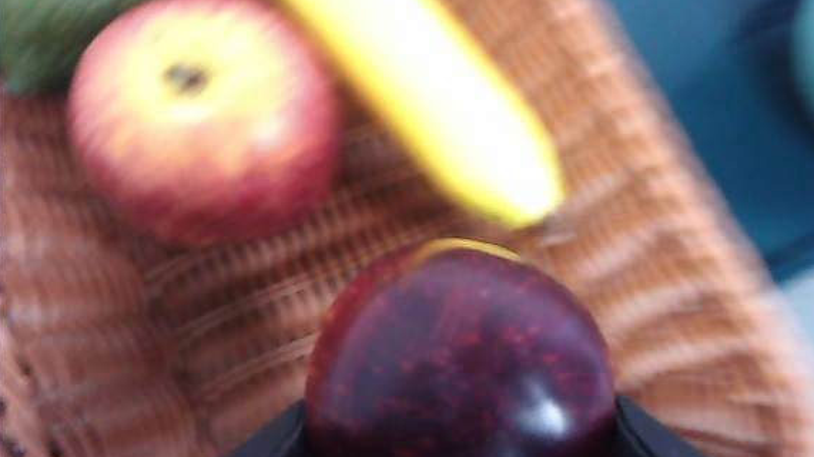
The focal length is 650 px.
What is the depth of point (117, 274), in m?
0.205
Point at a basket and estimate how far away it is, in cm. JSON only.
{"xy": [709, 346], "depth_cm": 19.0}
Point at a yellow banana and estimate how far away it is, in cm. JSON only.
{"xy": [402, 76], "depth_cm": 19.9}
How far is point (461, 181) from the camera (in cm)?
19.8
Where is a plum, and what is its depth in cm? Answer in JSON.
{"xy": [459, 395], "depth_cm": 9.7}
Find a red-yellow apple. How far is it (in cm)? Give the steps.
Position in the image: (203, 110)
Endpoints: (107, 199), (303, 39)
Size in pixels = sqrt((303 - 107)**2 + (199 - 39)**2) = 253 px
Physical size ~ 6.7 cm
Distance = focal length * physical size / size in pixels = 650 * 6.7 / 253 = 17.2 cm
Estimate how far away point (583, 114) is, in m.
0.202
